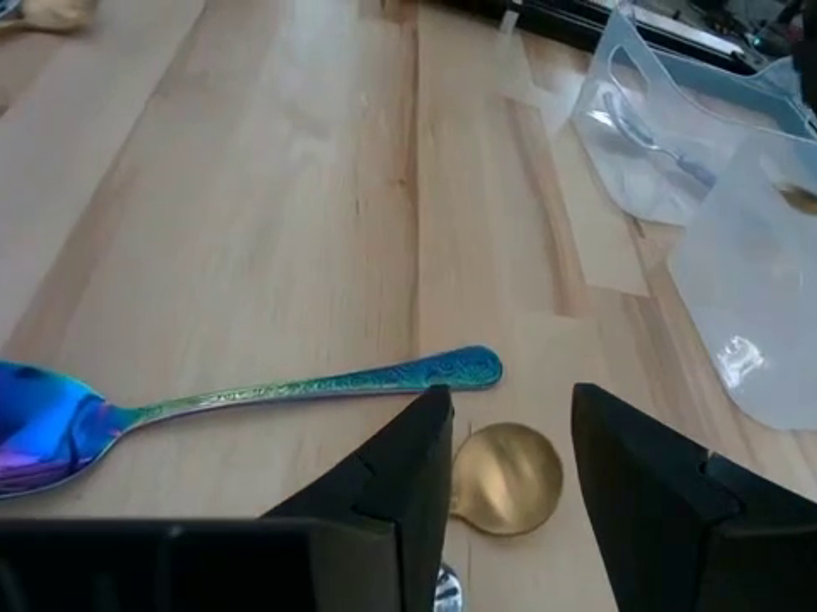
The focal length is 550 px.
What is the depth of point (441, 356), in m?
0.233
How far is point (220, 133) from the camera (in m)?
0.276
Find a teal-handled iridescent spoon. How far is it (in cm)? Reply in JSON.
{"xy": [22, 425], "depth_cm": 14.7}
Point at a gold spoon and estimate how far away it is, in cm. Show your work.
Position in the image: (508, 466)
Opposite edges: (502, 533), (512, 423)
Apparent size = √((512 − 502)² + (533 − 423)²) = 110 px
Real size ≈ 3.8 cm
Depth = focal length × real size / apparent size = 550 × 3.8 / 110 = 19.0 cm
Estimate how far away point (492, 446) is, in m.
0.200
